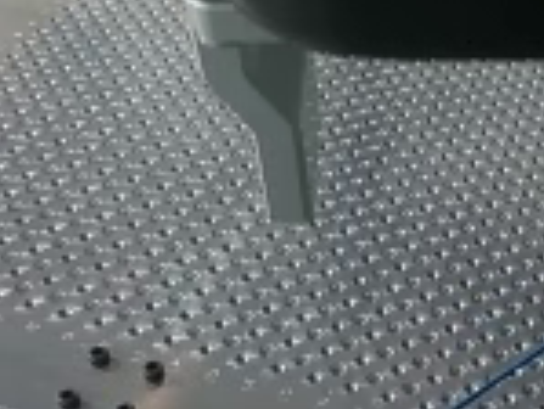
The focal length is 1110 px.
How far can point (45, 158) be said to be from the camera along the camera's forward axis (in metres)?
0.733

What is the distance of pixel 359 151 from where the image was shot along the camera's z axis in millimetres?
751

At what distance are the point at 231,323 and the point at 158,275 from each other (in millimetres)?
57

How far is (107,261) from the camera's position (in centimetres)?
65.8

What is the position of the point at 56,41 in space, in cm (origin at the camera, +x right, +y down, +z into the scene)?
(-15.8, -12.1, 85.0)

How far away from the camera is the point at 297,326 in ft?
2.022

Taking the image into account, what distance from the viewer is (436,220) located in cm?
69.3

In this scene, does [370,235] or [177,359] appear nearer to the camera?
[177,359]

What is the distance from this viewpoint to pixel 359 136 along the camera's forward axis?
764 mm

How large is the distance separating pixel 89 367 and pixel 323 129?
0.257 m

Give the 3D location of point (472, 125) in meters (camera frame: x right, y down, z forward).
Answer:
(0.142, -0.056, 0.779)

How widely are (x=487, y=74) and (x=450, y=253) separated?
21.8 cm

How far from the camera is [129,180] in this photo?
719 millimetres

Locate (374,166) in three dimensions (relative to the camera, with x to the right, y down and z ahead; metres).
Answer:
(0.068, -0.026, 0.739)

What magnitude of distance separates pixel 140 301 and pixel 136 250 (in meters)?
0.044

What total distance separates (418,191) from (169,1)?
0.304 metres

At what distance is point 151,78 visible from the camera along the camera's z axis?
0.814 m

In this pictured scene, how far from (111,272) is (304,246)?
0.368ft

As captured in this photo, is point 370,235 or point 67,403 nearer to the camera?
point 67,403

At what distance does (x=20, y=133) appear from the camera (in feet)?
2.484
